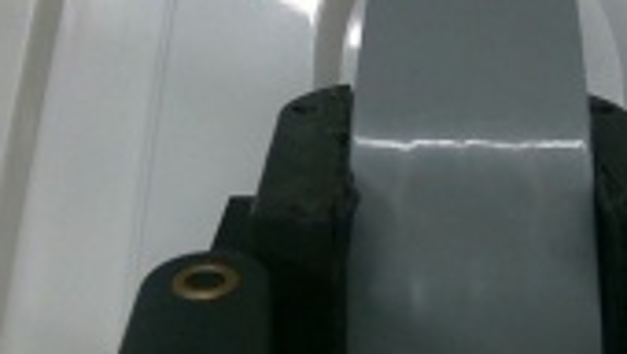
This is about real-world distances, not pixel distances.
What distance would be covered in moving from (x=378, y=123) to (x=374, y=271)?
15 millimetres

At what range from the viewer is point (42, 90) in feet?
0.55

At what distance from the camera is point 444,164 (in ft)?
0.26

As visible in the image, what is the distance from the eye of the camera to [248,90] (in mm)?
167

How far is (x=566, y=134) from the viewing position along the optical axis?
0.08m

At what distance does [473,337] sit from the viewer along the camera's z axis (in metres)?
0.08

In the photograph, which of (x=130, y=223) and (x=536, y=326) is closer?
(x=536, y=326)

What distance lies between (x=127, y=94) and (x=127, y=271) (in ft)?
0.12

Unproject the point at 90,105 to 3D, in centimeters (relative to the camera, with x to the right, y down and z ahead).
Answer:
(-4.5, -1.5, 16.7)

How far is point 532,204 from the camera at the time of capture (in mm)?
78

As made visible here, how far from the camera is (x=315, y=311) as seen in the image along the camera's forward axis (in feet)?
0.25

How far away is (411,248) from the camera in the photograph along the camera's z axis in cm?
7.9

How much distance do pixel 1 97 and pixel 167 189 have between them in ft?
0.12

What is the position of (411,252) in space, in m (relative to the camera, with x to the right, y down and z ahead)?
(0.010, 0.007, 0.079)

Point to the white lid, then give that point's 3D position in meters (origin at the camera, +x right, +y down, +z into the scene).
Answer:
[53,27], at (-0.054, -0.032, 0.170)

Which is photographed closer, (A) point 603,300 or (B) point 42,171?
(A) point 603,300
